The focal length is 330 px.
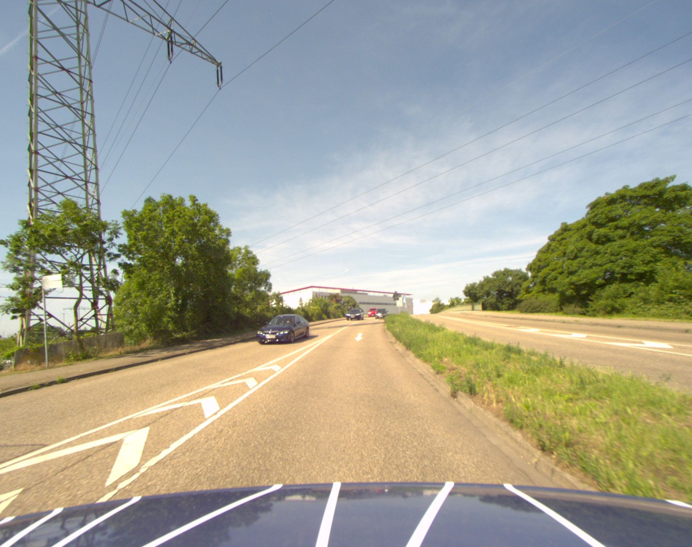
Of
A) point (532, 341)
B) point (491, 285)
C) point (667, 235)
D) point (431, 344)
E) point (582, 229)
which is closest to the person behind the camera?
point (431, 344)

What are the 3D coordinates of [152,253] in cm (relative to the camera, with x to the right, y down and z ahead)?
(-1027, -99, 1764)

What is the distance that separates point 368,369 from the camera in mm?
9053

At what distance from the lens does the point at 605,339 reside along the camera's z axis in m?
12.1

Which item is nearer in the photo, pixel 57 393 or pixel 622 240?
pixel 57 393

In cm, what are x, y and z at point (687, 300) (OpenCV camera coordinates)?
(1803, 156, 1809)

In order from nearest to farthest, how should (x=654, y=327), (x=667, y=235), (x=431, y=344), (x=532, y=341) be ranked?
1. (x=431, y=344)
2. (x=532, y=341)
3. (x=654, y=327)
4. (x=667, y=235)

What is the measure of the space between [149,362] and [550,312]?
94.3ft

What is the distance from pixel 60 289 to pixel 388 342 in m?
12.8

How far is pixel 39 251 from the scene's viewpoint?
12922 millimetres

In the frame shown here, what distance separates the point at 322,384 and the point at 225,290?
1361 cm

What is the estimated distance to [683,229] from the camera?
77.5ft

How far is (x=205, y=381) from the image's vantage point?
8.53m

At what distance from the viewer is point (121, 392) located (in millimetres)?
7620

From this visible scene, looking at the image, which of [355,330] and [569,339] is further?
[355,330]

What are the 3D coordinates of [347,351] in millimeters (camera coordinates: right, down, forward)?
(31, 3167, 13088)

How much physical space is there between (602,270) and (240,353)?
26.5 meters

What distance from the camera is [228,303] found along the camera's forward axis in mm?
25709

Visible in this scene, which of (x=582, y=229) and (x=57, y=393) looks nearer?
(x=57, y=393)

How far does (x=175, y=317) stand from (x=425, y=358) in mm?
15026

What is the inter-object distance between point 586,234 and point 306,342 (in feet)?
83.3

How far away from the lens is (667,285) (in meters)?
19.4

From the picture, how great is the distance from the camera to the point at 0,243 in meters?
12.3
